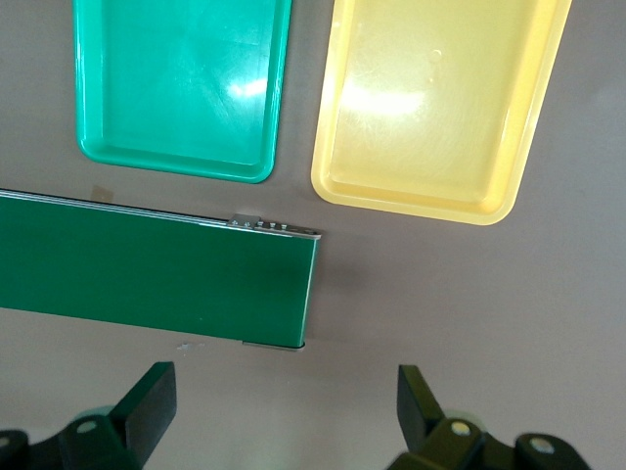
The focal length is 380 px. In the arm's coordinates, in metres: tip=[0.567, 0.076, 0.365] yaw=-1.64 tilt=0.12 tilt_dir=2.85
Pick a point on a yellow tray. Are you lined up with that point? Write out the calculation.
Yellow tray: pixel (435, 83)
Where the gripper would land: (311, 219)
Offset right in the image: about 0.159 m
Offset up in the image: about 0.173 m
Image right, in the arm's axes = (cos(yaw), sin(yaw)) = (cos(-1.64), sin(-1.64)) = (-0.069, -0.998)
Image up, in the arm's axes = (-sin(yaw), cos(yaw)) = (0.998, -0.069)
Move = offset right * image right + offset up * image up = 0.159 * (-0.069, -0.998) + 0.173 * (0.998, -0.069) = (0.162, -0.171) m
Goal = tip + move = (0.567, 0.076) + (0.162, -0.171) = (0.729, -0.095) m
Length of the move = sqrt(0.162^2 + (-0.171)^2) = 0.236 m
Lined up (within 0.02 m)? 0.236 >= 0.02, so no
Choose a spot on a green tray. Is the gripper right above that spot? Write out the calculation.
Green tray: pixel (179, 78)
Where the gripper would land: (311, 219)
Offset right in the image: about -0.165 m
Offset up in the image: about 0.184 m
Image right, in the arm's axes = (cos(yaw), sin(yaw)) = (cos(-1.64), sin(-1.64)) = (-0.069, -0.998)
Image up, in the arm's axes = (-sin(yaw), cos(yaw)) = (0.998, -0.069)
Move = offset right * image right + offset up * image up = -0.165 * (-0.069, -0.998) + 0.184 * (0.998, -0.069) = (0.195, 0.152) m
Goal = tip + move = (0.567, 0.076) + (0.195, 0.152) = (0.762, 0.228) m
Length of the move = sqrt(0.195^2 + 0.152^2) = 0.247 m
Lined up (within 0.02 m)? 0.247 >= 0.02, so no
